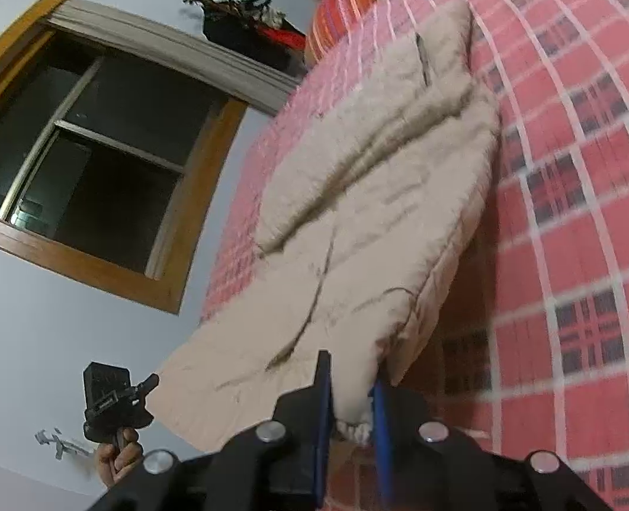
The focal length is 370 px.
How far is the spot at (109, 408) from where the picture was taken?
0.412 metres
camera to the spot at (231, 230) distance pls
1.077 metres
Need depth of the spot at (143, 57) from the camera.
1.961 metres
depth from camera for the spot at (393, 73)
0.394 metres
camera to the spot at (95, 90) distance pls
1.855 metres
